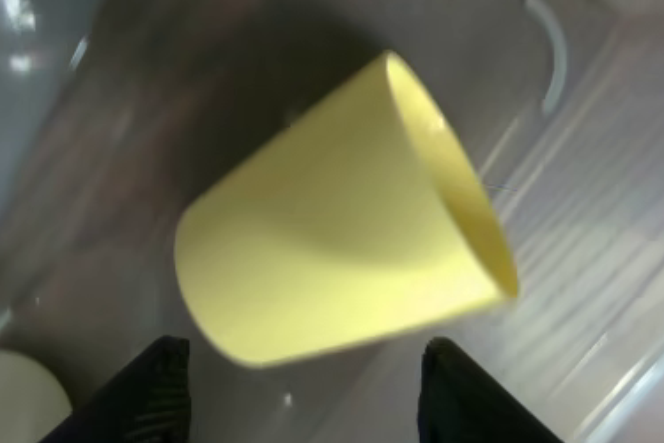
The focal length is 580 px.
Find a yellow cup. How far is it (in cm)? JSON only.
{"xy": [344, 250], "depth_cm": 13.9}
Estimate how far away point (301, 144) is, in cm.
15.1
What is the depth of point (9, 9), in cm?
21.6
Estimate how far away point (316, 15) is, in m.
0.20
